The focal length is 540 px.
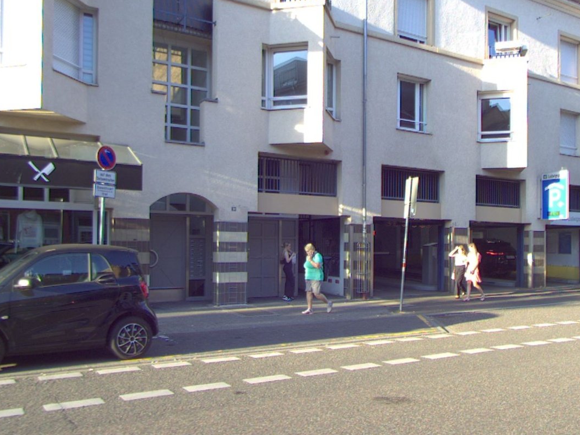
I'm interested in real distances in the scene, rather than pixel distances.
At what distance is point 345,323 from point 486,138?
10261 mm

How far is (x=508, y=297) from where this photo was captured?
50.3ft

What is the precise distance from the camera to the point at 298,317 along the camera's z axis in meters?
11.4

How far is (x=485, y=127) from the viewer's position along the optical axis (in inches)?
842

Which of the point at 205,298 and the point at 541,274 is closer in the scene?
the point at 205,298

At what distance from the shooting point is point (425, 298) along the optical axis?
48.4 ft

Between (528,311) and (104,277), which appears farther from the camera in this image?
(528,311)

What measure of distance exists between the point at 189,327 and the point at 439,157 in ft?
34.4

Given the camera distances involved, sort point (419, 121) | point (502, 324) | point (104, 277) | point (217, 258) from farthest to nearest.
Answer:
point (419, 121)
point (217, 258)
point (502, 324)
point (104, 277)

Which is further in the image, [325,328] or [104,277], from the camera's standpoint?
[325,328]

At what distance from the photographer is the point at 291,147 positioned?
14.5 m

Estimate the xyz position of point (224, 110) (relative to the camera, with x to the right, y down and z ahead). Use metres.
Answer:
(-1.62, -2.56, 13.54)

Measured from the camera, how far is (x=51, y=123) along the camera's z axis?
37.9 feet

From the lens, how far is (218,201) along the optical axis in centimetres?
1340

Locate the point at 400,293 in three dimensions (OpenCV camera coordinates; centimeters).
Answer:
(324, 216, 1569)

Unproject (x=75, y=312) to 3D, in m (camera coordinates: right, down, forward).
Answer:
(-2.82, 1.21, 7.14)

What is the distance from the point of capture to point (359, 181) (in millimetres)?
15500

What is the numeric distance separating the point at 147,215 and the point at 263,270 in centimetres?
363

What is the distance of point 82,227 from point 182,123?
4.40 meters

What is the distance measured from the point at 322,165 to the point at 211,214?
15.5 feet

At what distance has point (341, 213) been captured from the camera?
1555 centimetres

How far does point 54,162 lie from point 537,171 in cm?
1632

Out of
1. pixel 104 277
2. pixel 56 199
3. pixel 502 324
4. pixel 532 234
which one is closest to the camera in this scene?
pixel 104 277
